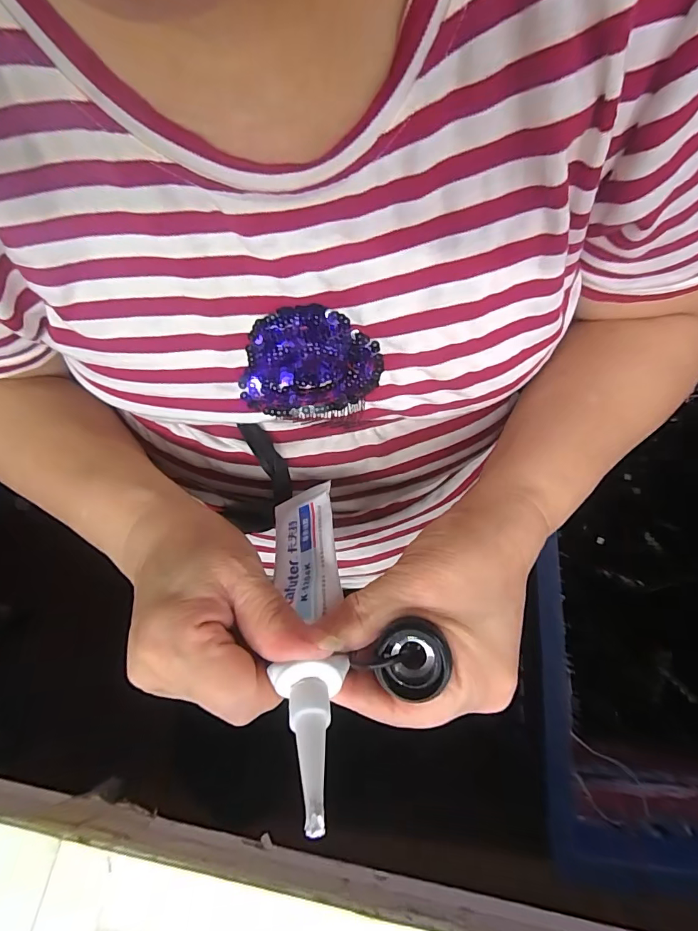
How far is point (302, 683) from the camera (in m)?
0.17
